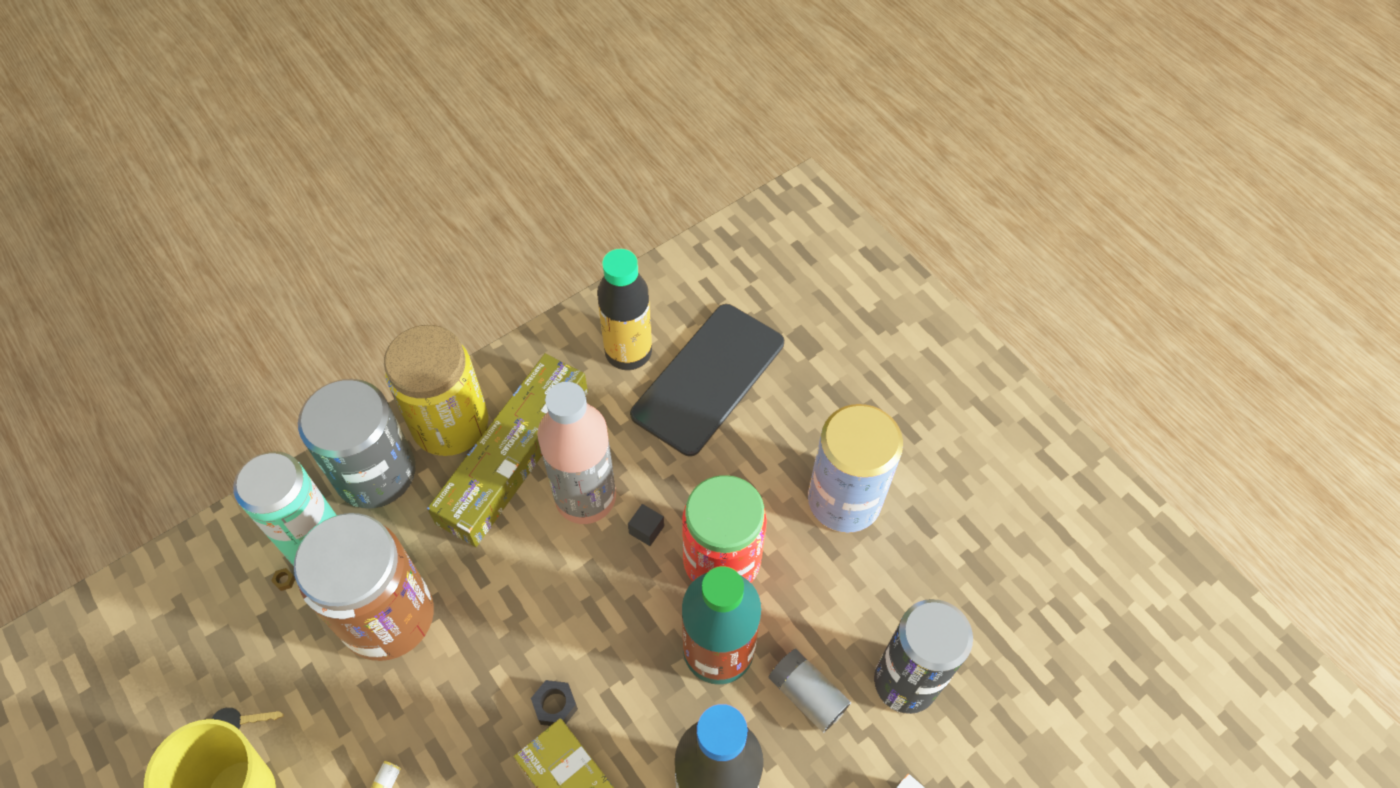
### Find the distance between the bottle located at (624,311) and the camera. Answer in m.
0.962 m

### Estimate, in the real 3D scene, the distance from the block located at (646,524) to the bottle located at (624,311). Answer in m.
0.187 m

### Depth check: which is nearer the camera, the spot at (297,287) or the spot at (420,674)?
The spot at (420,674)

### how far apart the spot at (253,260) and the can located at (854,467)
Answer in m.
1.755 m

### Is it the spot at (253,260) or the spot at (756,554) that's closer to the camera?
The spot at (756,554)

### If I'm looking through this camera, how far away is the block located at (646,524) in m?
0.944 m

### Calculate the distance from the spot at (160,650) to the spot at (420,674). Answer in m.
0.220 m

